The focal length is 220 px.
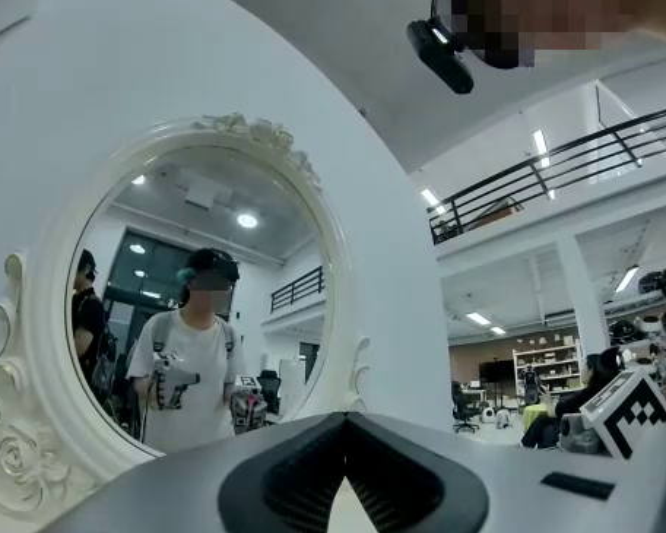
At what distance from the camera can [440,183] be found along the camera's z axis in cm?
445.8

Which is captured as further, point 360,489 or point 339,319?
point 339,319

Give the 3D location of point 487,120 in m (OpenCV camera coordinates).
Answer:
(2.643, -2.696, 3.146)

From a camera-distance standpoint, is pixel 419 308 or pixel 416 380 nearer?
pixel 416 380

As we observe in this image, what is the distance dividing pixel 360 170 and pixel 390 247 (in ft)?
0.960

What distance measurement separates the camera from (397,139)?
13.130 feet

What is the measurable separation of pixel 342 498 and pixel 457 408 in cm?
576.1

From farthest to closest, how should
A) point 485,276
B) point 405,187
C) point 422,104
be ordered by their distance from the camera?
point 422,104, point 485,276, point 405,187

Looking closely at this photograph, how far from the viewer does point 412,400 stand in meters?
0.535

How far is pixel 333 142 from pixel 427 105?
13.139 ft

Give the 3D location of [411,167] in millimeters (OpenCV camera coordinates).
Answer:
(1568, -2077, 4293)

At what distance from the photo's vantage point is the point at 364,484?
0.067 meters

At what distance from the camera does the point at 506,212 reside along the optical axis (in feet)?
8.551

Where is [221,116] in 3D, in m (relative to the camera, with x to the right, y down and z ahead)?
(-0.224, -0.311, 0.392)

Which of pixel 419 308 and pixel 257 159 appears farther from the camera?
pixel 419 308

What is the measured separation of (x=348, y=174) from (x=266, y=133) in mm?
296

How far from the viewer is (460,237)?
2.719 m

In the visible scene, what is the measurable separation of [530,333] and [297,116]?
741.1 cm

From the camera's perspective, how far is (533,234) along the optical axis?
204.8 cm

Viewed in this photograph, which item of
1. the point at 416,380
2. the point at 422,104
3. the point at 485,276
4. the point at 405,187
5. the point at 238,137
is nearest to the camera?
the point at 238,137

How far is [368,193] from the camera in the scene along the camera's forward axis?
73.1 centimetres

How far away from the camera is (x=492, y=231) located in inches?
93.22

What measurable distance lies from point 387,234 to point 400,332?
324 mm
